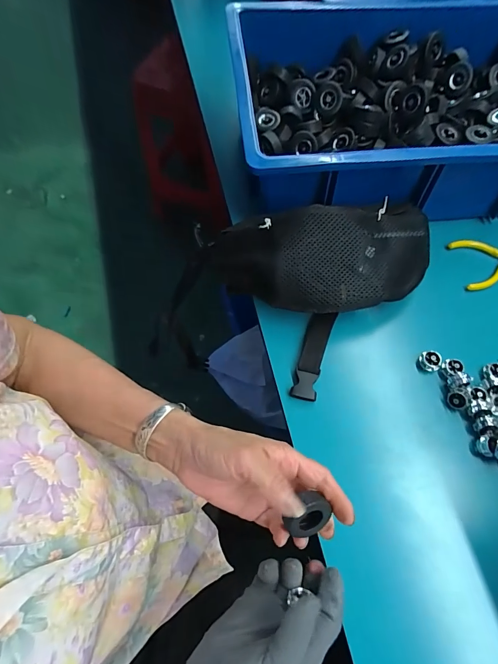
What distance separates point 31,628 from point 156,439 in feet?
0.44

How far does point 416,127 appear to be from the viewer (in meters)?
0.50

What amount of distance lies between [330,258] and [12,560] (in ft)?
1.21

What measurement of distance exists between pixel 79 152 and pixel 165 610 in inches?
71.84

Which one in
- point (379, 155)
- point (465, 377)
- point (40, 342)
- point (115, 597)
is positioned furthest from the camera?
point (379, 155)

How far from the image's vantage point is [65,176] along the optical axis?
1.77 meters

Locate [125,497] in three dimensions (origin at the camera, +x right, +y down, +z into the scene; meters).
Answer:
(-0.108, 0.151, 0.299)

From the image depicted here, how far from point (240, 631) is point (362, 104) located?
637 mm

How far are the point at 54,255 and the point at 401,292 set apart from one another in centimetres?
141.2

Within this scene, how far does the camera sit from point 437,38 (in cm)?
56.8

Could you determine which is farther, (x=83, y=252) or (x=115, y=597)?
(x=83, y=252)

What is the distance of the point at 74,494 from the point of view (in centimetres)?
22.7

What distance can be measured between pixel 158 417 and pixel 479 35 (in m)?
0.73

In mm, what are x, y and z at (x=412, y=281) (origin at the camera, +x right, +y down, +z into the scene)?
(201, -53, 426)

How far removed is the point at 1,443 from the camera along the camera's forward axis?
0.685 feet

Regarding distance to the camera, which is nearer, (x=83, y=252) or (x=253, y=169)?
(x=253, y=169)

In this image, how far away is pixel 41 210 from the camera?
1545mm

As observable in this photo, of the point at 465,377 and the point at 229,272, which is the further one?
the point at 229,272

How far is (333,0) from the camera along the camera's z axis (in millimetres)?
569

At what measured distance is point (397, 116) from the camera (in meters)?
0.52

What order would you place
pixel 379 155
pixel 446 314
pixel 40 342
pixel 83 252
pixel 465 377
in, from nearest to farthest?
pixel 40 342, pixel 465 377, pixel 379 155, pixel 446 314, pixel 83 252

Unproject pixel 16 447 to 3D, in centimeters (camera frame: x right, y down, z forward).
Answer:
(-13.9, 7.4, 21.6)

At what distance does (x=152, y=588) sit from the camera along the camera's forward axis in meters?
0.33
